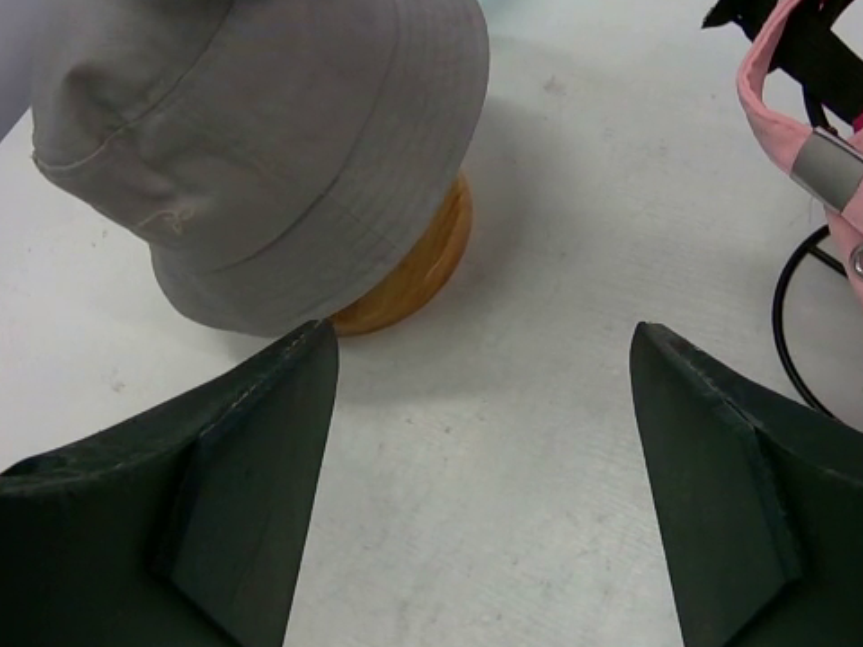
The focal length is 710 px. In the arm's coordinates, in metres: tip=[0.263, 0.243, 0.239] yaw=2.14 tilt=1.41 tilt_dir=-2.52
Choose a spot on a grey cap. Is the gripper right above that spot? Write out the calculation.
Grey cap: pixel (265, 114)
Where the gripper would land: (615, 513)
Gap right in the picture ≈ -0.109 m
Gap up in the picture ≈ 0.132 m
Picture right, in the arm's axes = (cos(yaw), sin(yaw)) = (cos(2.14), sin(2.14)) = (-0.539, 0.842)
Picture up, in the arm's axes = (-sin(yaw), cos(yaw)) = (-0.842, -0.539)
Move = gap right × picture right + gap up × picture up = -0.109 × (-0.539, 0.842) + 0.132 × (-0.842, -0.539) = (-0.052, -0.163) m
New position = tip + move = (0.263, 0.243) + (-0.052, -0.163) = (0.211, 0.080) m
Length of the move = √((-0.052)² + (-0.163)²) = 0.171 m
Lined up (within 0.02 m)? 0.171 ≥ 0.02, so no
